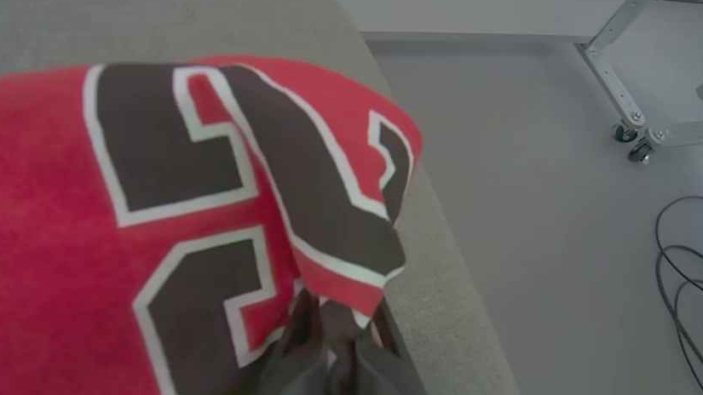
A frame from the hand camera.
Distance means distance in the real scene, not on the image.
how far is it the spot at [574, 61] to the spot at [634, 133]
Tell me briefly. Roughly 20.6 cm in a straight line.
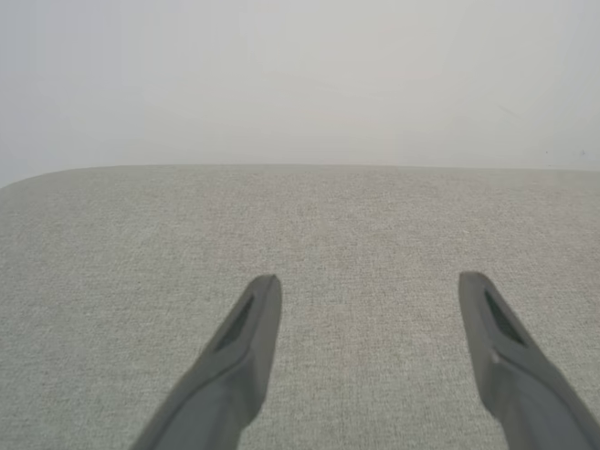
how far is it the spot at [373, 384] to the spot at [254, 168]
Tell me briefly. Roughly 31.1 cm in a straight line.
